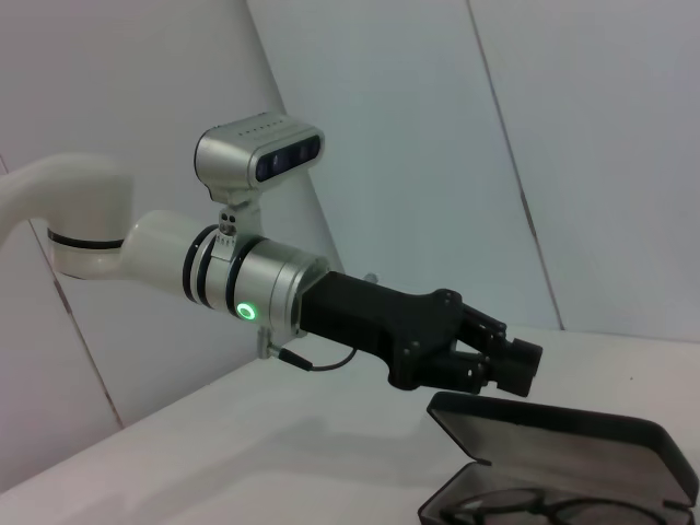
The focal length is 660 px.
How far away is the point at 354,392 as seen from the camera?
73.9 cm

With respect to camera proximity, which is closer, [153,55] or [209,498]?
[209,498]

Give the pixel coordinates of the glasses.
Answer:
(514, 506)

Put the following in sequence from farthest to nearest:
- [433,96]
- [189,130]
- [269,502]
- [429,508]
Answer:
[189,130], [433,96], [269,502], [429,508]

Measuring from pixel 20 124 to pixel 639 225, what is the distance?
0.709 meters

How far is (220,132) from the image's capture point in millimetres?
424

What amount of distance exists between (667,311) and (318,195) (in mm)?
555

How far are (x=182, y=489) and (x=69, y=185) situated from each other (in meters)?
0.335

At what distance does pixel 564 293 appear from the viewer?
2.358 ft

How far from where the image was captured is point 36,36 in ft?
2.675

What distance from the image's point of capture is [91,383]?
0.861m

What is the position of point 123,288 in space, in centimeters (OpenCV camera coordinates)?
(-31.2, 3.2, 88.5)

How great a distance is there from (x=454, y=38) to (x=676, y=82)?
235mm

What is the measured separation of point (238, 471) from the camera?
2.113ft

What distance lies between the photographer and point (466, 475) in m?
0.471

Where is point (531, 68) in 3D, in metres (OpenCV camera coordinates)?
(0.166, -0.188, 0.639)

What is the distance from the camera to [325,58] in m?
0.874

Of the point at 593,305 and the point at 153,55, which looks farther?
the point at 153,55

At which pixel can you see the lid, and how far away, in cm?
(558, 439), 39.1 cm
